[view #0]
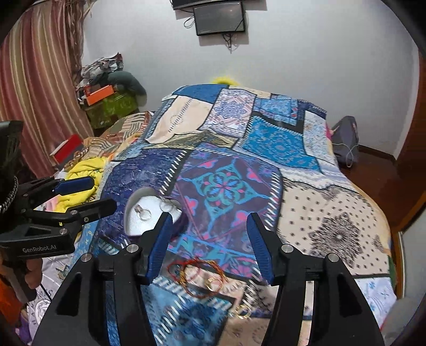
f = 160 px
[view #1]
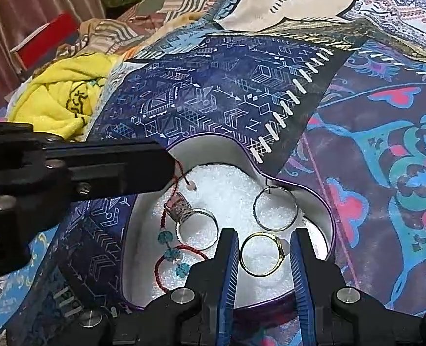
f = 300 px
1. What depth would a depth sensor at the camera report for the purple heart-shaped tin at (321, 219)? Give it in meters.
0.131 m from the camera.
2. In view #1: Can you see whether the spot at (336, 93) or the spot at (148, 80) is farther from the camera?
The spot at (148, 80) is more distant.
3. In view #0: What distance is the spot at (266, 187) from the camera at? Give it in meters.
I'd estimate 0.280 m.
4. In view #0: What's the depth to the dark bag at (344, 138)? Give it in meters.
Somewhere near 0.979 m.
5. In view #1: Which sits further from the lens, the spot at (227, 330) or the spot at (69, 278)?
That would be the spot at (69, 278).
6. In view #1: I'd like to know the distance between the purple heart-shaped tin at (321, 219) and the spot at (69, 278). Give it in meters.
Somewhere around 0.152 m.
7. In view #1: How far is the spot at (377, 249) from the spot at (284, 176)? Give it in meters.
I'd say 0.071 m.
